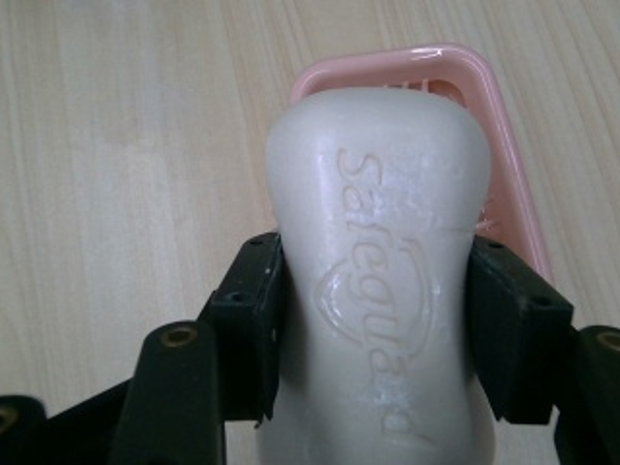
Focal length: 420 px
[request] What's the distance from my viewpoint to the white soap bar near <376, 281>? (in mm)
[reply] 70 mm.
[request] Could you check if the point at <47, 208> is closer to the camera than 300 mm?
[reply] Yes.
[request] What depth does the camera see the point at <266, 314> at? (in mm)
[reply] 70 mm.
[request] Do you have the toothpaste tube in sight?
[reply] No.
